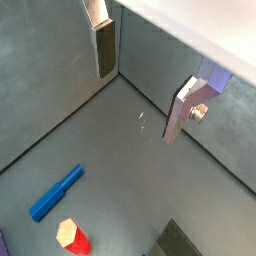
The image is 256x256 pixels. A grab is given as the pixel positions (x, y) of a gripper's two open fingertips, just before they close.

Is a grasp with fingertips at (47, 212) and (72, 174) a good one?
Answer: No

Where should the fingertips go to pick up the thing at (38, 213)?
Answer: [[47, 182], [66, 212]]

